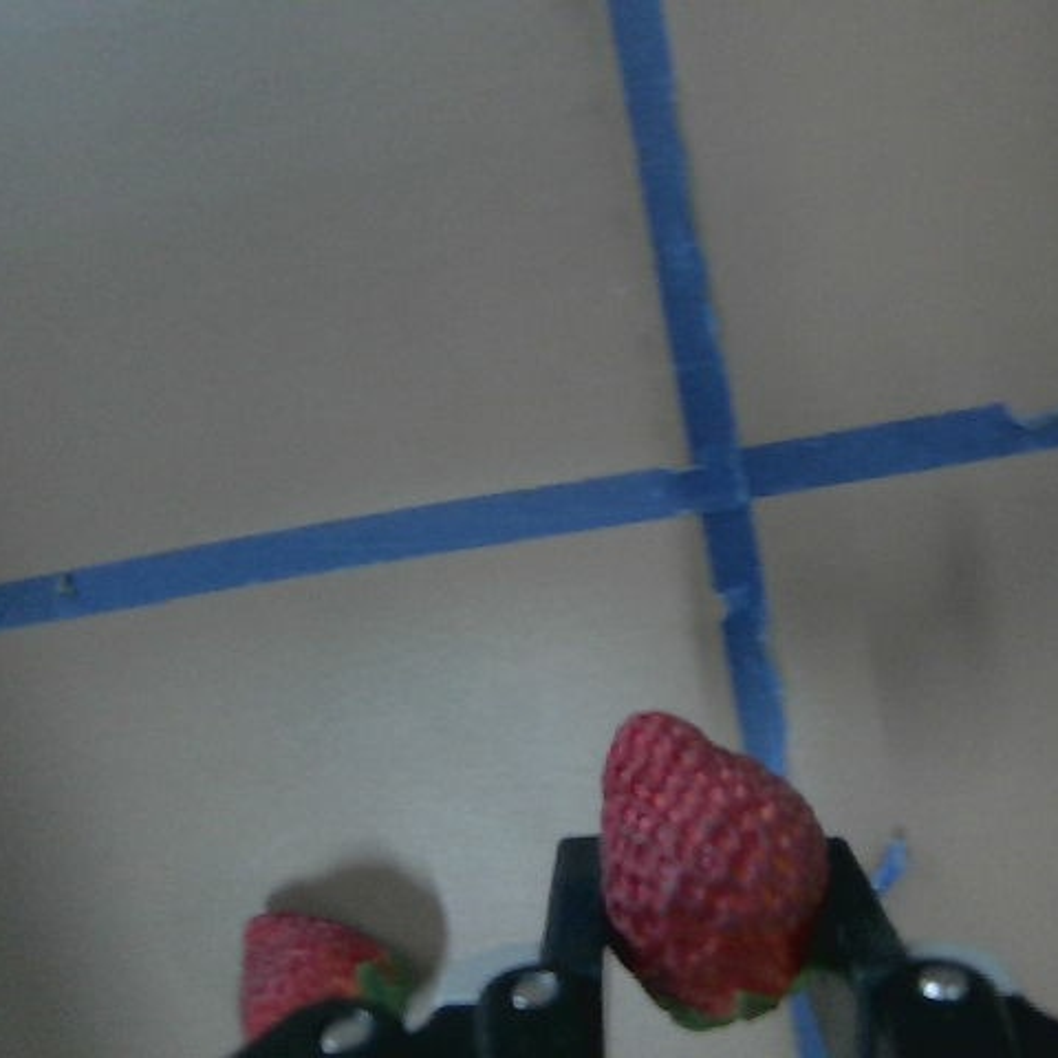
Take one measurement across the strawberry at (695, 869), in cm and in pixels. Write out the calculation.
True span ~ 2.9 cm
Edge pixels: (602, 869), (827, 869)
Span in pixels = 827 - 602 = 225 px
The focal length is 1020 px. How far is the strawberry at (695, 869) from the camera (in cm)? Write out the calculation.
Distance from the camera = focal length * true span / span in pixels = 1020 * 2.9 / 225 = 13.1 cm
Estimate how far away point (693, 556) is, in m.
0.198
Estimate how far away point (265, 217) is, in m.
0.200
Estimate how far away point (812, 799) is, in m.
0.202
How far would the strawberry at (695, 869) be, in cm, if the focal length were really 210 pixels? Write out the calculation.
Distance from the camera = focal length * true span / span in pixels = 210 * 2.9 / 225 = 2.7 cm
